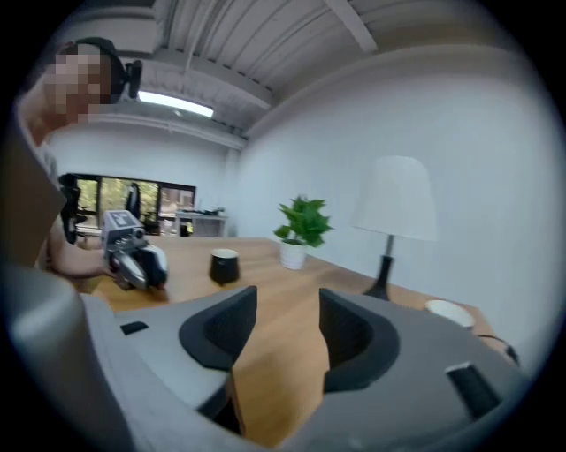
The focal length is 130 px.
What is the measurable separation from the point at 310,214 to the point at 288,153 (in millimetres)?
1411

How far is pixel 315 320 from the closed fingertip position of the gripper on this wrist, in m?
0.200

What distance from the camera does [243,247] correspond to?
67.0 centimetres

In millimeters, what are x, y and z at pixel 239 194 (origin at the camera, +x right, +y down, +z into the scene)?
(-938, -613, 2663)

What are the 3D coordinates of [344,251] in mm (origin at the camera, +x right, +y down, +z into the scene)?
(492, 223, 1026)

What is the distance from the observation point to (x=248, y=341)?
0.163m

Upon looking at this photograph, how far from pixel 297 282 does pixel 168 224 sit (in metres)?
3.404

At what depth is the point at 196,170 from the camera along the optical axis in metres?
2.600

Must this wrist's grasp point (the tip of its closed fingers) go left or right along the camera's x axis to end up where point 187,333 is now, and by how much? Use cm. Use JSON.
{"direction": "left", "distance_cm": 3.6}

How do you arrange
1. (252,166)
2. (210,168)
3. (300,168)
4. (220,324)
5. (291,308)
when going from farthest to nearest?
(210,168) → (252,166) → (300,168) → (291,308) → (220,324)

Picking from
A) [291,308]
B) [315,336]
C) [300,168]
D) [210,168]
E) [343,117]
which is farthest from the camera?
[210,168]

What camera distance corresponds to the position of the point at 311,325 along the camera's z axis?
0.704ft

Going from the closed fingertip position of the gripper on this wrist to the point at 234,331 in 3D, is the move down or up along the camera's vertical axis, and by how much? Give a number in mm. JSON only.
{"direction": "down", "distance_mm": 21}

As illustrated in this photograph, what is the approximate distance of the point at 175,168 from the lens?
7.554 feet

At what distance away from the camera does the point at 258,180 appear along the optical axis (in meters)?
2.087

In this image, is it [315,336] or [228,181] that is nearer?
[315,336]

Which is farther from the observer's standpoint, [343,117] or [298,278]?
[343,117]

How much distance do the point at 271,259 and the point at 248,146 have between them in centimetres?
276.4

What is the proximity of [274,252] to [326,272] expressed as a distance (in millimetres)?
281

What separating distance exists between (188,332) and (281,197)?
1.641 m

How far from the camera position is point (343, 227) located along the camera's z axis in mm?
1042

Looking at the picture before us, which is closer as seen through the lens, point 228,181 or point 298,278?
point 298,278

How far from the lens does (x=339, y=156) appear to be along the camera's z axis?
107.7 centimetres

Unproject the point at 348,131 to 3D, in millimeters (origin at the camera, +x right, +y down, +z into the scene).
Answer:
(577, -836, 1001)

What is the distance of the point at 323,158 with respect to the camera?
1201 millimetres

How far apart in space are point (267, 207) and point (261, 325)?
5.615 feet

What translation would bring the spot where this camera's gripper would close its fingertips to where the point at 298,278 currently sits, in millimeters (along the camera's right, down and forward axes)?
(54, 127, 314)
